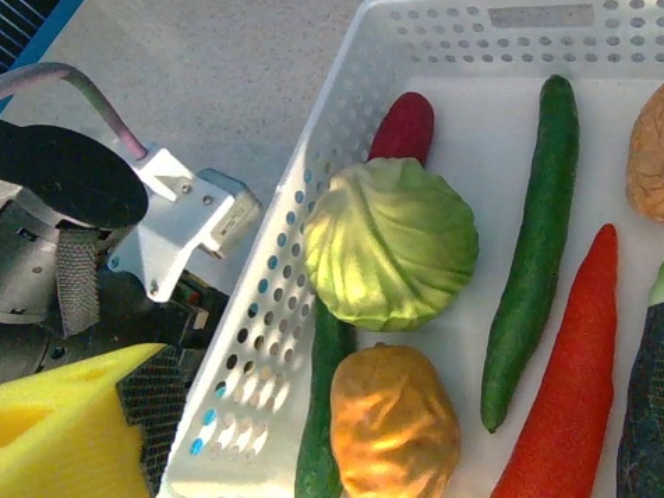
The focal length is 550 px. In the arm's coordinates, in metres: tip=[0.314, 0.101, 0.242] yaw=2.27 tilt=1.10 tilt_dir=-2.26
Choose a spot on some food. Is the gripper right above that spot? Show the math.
Food: pixel (389, 242)
Going straight down, the gripper lands at: (564, 477)
Offset right in the picture ≈ -0.066 m
Offset up in the picture ≈ 0.106 m
Picture right, in the arm's axes = (cos(yaw), sin(yaw)) = (cos(2.27), sin(2.27)) = (-0.644, 0.765)
Picture up, in the arm's axes = (-sin(yaw), cos(yaw)) = (-0.765, -0.644)
Move = offset right × picture right + offset up × picture up = -0.066 × (-0.644, 0.765) + 0.106 × (-0.765, -0.644) = (-0.039, -0.119) m
New position = tip + move = (0.314, 0.101) + (-0.039, -0.119) = (0.275, -0.018) m
Length of the move = √((-0.039)² + (-0.119)²) = 0.125 m
Lined up (within 0.02 m)? 0.125 ≥ 0.02, so no
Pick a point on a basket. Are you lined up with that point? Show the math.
Basket: pixel (560, 2)
Going straight down, the gripper lands at: (564, 477)
Offset right in the picture ≈ 0.045 m
Offset up in the picture ≈ 0.255 m
Picture right, in the arm's axes = (cos(yaw), sin(yaw)) = (cos(2.27), sin(2.27)) = (-0.644, 0.765)
Picture up, in the arm's axes = (-sin(yaw), cos(yaw)) = (-0.765, -0.644)
Move = offset right × picture right + offset up × picture up = 0.045 × (-0.644, 0.765) + 0.255 × (-0.765, -0.644) = (-0.224, -0.130) m
New position = tip + move = (0.314, 0.101) + (-0.224, -0.130) = (0.090, -0.029) m
Length of the move = √((-0.224)² + (-0.130)²) = 0.259 m
Lined up (within 0.02 m)? 0.259 ≥ 0.02, so no
